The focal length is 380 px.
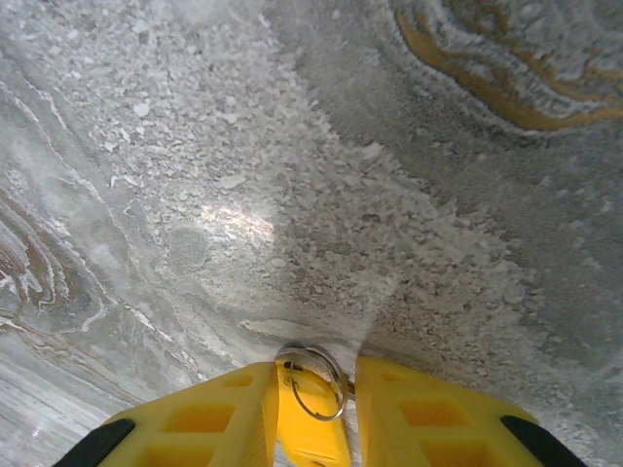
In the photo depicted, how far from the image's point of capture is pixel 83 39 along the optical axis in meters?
0.07

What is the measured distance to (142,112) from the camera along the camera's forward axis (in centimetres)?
7.6

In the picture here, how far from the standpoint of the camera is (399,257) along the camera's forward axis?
0.07 m

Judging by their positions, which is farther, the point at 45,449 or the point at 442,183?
the point at 45,449

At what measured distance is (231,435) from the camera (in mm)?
60

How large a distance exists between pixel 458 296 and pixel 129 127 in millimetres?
76

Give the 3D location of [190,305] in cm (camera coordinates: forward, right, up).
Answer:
(10.2, -3.3, -1.9)

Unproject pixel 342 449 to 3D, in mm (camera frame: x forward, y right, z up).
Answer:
(108, 8, -62)

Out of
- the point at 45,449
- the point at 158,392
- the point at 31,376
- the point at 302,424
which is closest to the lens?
the point at 302,424

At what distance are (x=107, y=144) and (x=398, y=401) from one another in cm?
8.1

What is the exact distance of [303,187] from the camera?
0.07 meters

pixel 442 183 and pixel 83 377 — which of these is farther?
pixel 83 377

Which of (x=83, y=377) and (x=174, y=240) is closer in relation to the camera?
(x=174, y=240)

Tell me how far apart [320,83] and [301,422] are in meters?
0.09

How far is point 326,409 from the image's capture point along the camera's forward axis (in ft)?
0.33

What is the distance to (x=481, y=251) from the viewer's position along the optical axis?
69 millimetres

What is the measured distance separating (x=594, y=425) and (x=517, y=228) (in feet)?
0.17

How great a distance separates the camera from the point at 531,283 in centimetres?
6.9

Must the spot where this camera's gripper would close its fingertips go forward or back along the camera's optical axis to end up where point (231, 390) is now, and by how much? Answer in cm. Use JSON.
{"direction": "back", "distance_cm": 1.8}

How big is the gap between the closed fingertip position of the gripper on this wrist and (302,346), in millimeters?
8

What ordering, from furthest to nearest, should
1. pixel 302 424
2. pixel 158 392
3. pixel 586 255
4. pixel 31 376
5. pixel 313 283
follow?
pixel 31 376, pixel 158 392, pixel 302 424, pixel 313 283, pixel 586 255

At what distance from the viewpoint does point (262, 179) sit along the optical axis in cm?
7.6

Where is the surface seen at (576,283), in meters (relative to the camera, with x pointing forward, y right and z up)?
(0.067, 0.047, -0.009)

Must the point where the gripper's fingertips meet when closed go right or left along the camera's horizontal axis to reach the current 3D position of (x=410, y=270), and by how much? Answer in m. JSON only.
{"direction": "right", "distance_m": 0.018}

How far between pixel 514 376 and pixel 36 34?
0.396 ft

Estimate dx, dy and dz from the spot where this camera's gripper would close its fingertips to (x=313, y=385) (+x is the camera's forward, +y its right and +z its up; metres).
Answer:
(0.003, -0.001, -0.003)
